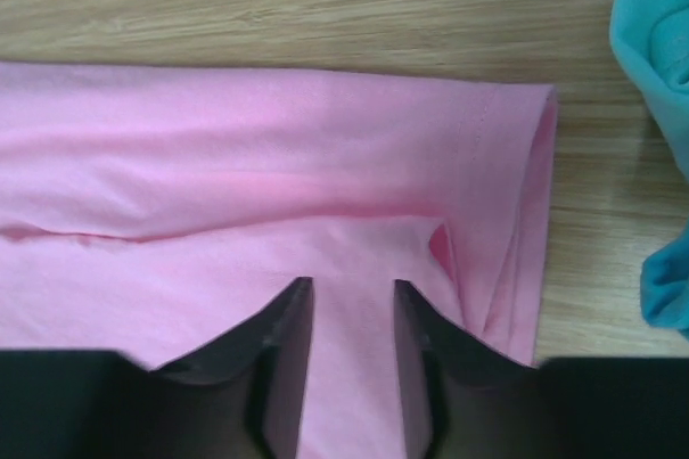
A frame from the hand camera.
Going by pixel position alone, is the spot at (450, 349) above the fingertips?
no
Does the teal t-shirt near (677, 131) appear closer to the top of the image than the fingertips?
yes
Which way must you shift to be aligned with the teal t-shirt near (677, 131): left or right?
right
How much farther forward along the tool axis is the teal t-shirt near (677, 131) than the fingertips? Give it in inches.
0.2
